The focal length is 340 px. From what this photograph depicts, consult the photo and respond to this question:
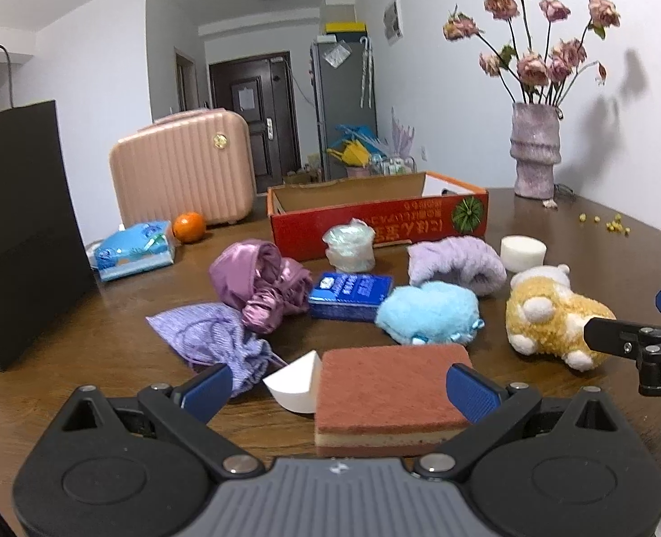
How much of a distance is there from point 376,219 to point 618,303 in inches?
13.13

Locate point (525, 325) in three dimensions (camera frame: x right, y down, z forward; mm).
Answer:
(146, 41, 220)

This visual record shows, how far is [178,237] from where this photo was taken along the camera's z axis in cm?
58.9

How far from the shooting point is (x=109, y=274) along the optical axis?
46.5 centimetres

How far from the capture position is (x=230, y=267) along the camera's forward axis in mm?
278

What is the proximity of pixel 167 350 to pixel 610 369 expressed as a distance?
0.402 metres

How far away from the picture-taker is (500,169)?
1.202 meters

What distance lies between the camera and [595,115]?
62.0cm

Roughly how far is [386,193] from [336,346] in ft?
1.502

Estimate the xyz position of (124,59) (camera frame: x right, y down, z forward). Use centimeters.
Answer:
(-176.3, -180.5, 205.7)

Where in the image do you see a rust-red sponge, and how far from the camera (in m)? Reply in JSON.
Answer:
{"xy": [387, 388], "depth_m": 0.184}

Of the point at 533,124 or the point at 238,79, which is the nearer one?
the point at 533,124

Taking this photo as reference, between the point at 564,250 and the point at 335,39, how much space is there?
3.120 metres

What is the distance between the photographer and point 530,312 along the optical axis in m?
0.214

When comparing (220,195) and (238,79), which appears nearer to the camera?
(220,195)

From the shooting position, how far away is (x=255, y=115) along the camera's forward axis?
4.415 meters

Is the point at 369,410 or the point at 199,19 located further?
the point at 199,19

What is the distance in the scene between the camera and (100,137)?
7.516ft
